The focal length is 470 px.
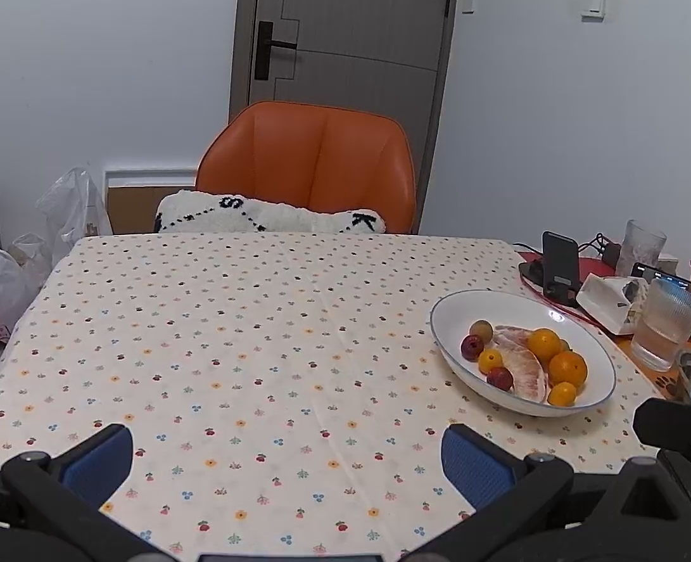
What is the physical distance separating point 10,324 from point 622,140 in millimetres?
1972

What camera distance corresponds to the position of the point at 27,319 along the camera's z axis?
16.24 inches

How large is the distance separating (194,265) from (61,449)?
1.077ft

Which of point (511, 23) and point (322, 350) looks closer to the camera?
point (322, 350)

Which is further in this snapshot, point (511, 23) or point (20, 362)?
point (511, 23)

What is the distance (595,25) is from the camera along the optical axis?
3.504ft

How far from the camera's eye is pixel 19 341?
37.8 centimetres

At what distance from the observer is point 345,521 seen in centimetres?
28.2

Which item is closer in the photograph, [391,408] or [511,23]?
[391,408]

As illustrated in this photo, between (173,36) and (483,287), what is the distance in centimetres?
152.4

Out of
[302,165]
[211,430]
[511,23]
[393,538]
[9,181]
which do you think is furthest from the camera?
[9,181]

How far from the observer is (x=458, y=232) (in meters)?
1.862

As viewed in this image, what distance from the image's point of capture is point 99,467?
0.345ft

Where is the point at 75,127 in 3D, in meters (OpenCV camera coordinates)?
(-1.026, -0.623, 1.547)

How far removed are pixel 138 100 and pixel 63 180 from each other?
0.429 meters

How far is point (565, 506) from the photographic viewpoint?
82 mm

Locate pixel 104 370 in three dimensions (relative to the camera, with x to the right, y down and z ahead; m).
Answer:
(-0.211, 0.077, 0.370)

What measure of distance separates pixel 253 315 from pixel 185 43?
1.500m

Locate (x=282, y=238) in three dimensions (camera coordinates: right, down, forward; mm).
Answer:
(-92, -63, 693)

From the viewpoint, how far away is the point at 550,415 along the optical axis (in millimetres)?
376

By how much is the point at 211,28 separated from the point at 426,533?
1.785 metres

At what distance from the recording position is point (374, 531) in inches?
10.91

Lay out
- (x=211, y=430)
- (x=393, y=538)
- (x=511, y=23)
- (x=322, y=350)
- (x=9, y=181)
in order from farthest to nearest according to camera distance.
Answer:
(x=9, y=181) → (x=511, y=23) → (x=322, y=350) → (x=211, y=430) → (x=393, y=538)
